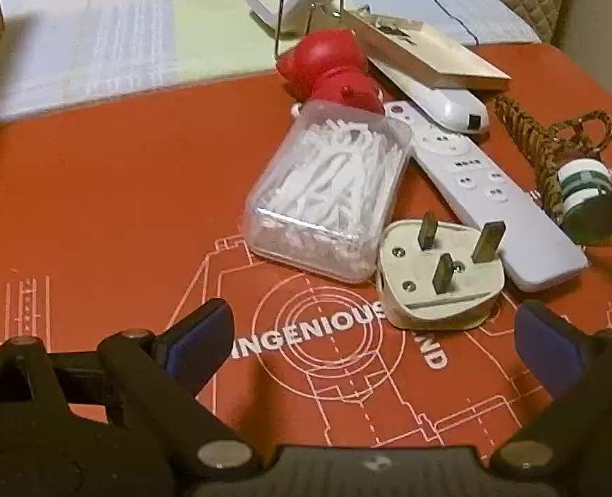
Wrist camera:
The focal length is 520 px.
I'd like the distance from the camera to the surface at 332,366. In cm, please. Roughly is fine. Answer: About 20 cm
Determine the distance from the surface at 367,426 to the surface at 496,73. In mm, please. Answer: About 251 mm
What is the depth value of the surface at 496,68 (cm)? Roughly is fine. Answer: About 32 cm
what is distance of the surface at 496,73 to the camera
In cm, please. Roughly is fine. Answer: About 32 cm
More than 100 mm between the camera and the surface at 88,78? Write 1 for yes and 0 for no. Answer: 1
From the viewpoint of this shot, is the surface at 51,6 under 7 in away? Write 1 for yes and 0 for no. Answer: 0
